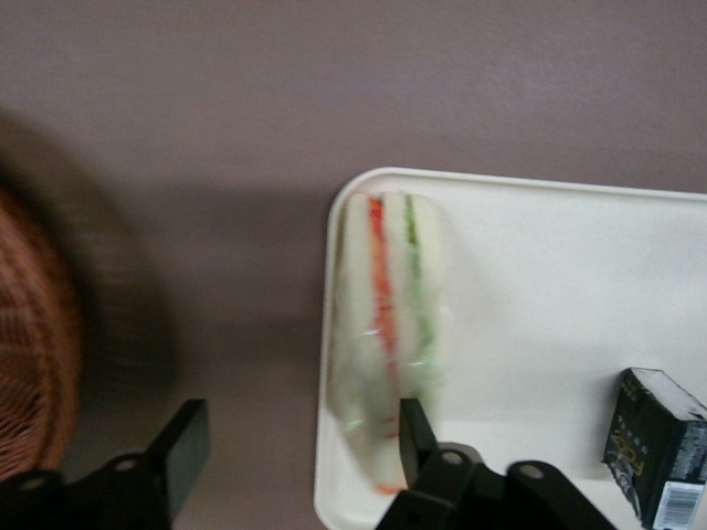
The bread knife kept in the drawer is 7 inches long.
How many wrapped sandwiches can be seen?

one

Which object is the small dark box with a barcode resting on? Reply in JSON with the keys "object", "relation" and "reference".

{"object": "small dark box", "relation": "on", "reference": "white tray"}

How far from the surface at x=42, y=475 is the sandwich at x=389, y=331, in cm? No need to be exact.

14 cm.

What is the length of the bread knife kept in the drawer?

7 inches

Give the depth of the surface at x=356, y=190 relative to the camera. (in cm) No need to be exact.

25 cm.

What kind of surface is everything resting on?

Everything rests on a plain, greyish-brown flat surface.

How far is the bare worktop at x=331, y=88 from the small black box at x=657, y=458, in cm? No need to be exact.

27 cm.

